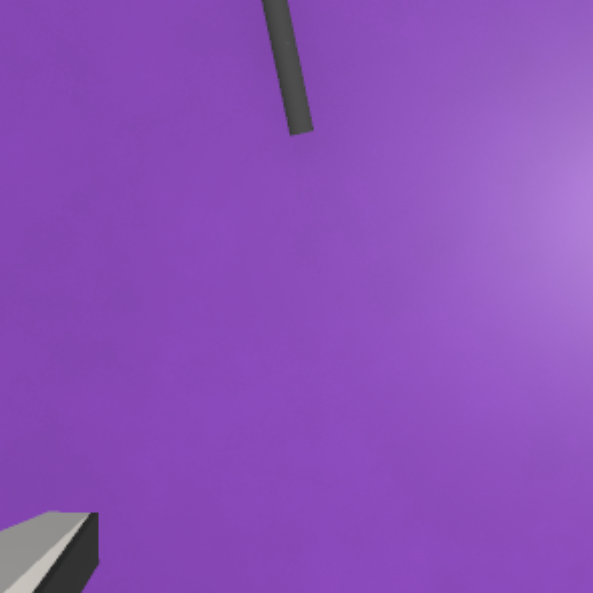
The spot at (x=322, y=125) sits 22.4 centimetres from the camera.
Looking through the camera, the spot at (x=465, y=495) is about 25.1 centimetres away.
Along the camera's viewing axis, the spot at (x=489, y=413) is 24.4 centimetres out.
Along the camera's viewing axis, the spot at (x=302, y=195) is 22.9 centimetres out.
